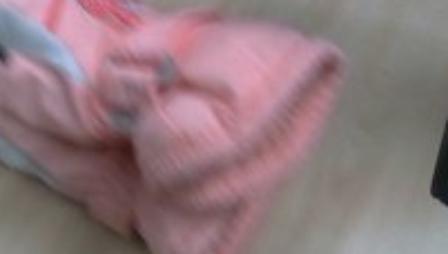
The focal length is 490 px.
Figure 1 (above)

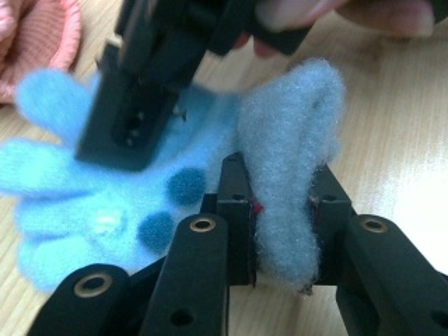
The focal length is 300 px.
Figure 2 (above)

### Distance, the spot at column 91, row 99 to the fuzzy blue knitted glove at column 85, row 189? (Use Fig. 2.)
Looks like 3.3cm.

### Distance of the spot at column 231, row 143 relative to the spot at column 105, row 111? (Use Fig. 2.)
About 4.2cm.

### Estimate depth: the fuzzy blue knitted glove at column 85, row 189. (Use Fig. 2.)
11.6cm from the camera.

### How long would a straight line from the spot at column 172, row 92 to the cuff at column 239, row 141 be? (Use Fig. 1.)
2.8cm

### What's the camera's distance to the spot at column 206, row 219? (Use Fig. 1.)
Close to 18.5cm.

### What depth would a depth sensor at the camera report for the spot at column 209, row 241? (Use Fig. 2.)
Somewhere near 6.5cm.

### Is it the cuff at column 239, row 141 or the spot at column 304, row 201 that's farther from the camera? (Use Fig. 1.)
The spot at column 304, row 201, by depth.

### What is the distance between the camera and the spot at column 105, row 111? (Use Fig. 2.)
The camera is 10.0cm from the spot at column 105, row 111.

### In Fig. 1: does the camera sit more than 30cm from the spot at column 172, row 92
no

